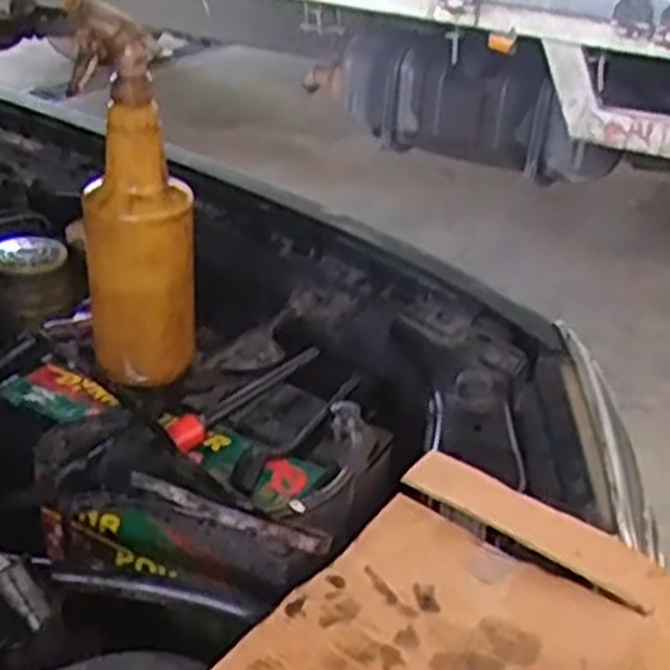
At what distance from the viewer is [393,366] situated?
91.9 cm

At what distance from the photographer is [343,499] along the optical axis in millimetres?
671

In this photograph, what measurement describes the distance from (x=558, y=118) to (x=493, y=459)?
2202 millimetres

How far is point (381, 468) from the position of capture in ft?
2.35

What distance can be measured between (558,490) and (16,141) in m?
0.75

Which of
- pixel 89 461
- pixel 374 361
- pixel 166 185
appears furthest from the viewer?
pixel 374 361

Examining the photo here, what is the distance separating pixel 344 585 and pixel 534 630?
0.12m

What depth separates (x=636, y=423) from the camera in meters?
2.31

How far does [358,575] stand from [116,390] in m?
0.25

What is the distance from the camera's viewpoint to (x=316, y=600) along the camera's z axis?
0.62 metres

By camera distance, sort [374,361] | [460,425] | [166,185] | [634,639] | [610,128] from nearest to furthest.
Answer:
[634,639]
[166,185]
[460,425]
[374,361]
[610,128]

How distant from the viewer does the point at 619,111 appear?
8.877 ft

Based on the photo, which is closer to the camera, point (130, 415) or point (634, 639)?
point (634, 639)

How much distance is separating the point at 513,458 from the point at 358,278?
0.23 metres

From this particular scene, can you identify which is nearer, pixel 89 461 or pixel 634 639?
pixel 634 639

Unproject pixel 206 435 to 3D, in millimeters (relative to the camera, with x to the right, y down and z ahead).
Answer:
(-100, 79, 750)

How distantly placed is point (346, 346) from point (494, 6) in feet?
6.79

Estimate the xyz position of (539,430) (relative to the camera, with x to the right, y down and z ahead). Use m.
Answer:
(0.176, 0.083, 0.837)

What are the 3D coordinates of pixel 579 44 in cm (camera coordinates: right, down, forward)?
(67.7, -80.6, 270.6)

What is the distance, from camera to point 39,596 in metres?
0.63

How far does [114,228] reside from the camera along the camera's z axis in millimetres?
733

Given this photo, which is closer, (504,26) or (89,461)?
(89,461)

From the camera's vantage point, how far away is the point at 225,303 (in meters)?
1.07
